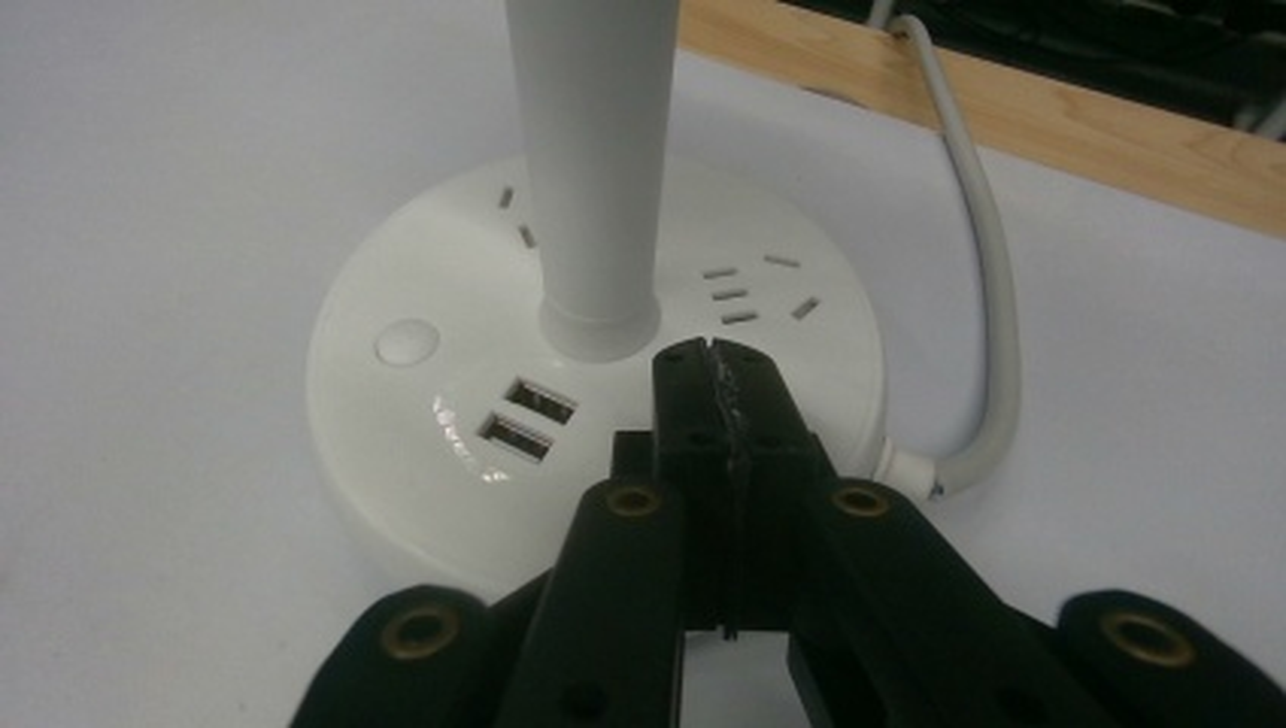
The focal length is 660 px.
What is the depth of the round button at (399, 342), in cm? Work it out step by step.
Actual span ≈ 1.2 cm
Edges: (377, 342), (438, 342)
Span in pixels = 438 - 377 = 61 px
Distance from the camera = focal length * actual span / span in pixels = 660 * 1.2 / 61 = 13.0 cm
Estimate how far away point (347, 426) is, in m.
0.119
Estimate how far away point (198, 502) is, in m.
0.140
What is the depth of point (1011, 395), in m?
0.156
